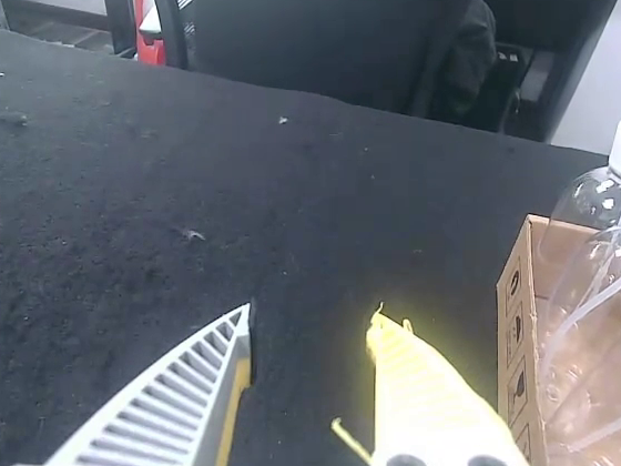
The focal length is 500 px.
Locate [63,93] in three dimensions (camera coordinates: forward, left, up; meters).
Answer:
(0.427, 0.209, 0.118)

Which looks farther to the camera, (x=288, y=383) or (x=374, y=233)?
(x=374, y=233)

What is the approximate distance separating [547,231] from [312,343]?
131 mm

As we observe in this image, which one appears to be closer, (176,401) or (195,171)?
(176,401)

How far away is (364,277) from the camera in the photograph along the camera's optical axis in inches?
11.74

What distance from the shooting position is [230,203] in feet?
1.11

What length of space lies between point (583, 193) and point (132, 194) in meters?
0.26

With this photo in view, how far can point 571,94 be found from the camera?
5.625 ft

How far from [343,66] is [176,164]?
0.33 meters

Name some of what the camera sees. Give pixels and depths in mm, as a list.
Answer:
- bare counter (133, 165): 360 mm

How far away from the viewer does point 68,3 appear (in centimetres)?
198.2

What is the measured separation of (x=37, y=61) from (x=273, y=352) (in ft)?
1.27

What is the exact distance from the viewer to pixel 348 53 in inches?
23.88

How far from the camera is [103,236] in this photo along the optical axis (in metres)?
0.30

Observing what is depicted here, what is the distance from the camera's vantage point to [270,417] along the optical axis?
0.749ft

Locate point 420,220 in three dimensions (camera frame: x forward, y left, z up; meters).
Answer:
(0.344, -0.075, 0.009)

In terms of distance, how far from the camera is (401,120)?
448 mm
